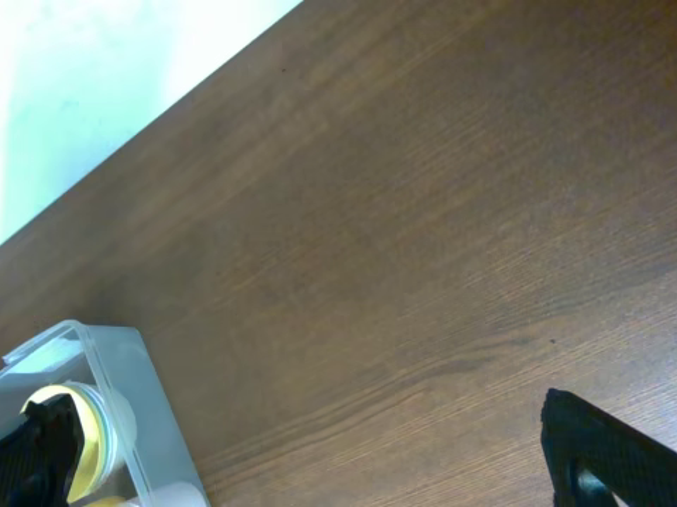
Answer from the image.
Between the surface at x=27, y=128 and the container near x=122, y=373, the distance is 28.3 centimetres.
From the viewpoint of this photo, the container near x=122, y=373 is 45.1 centimetres away.
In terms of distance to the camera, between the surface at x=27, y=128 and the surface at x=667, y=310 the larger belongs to the surface at x=27, y=128.
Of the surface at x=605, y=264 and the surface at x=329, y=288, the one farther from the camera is the surface at x=329, y=288.
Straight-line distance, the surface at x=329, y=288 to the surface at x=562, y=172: 23.3 centimetres.
